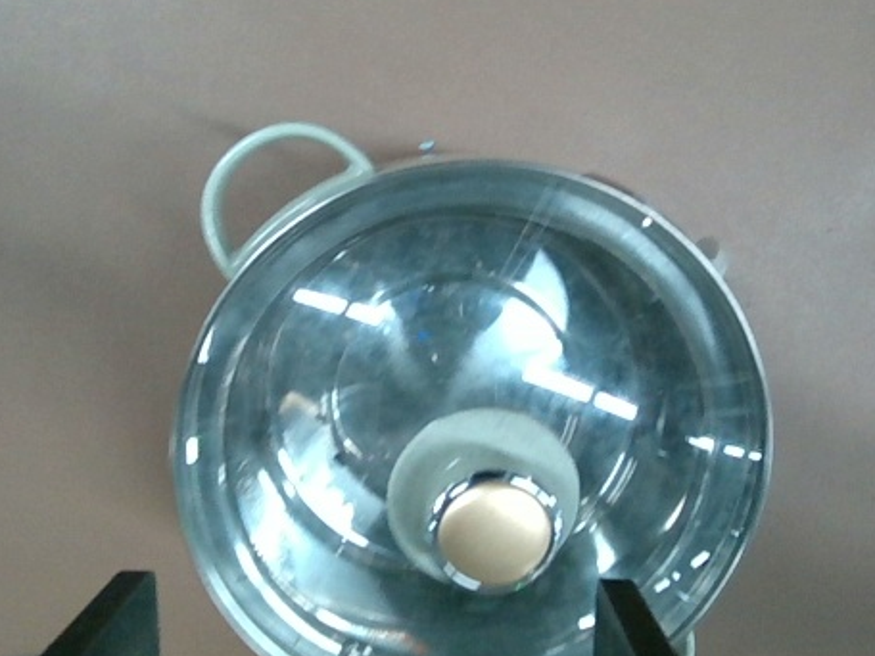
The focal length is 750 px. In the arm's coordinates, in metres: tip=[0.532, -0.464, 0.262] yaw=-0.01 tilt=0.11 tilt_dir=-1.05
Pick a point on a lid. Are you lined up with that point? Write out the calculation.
Lid: pixel (476, 396)
Going straight down, the gripper lands at: (380, 378)
Error right in the picture ≈ 0.050 m
Error up in the picture ≈ -0.010 m
Picture right, in the arm's axes = (cos(yaw), sin(yaw)) = (cos(-0.01), sin(-0.01)) = (1.000, -0.010)
Picture up, in the arm's axes = (-sin(yaw), cos(yaw)) = (0.010, 1.000)
Move = error right × picture right + error up × picture up = 0.050 × (1.000, -0.010) + (-0.010) × (0.010, 1.000) = (0.050, -0.011) m
Target = tip + move = (0.532, -0.464) + (0.050, -0.011) = (0.582, -0.475) m
Length of the move = √(0.050² + (-0.011)²) = 0.051 m
Lined up (within 0.02 m)? 0.051 ≥ 0.02, so no
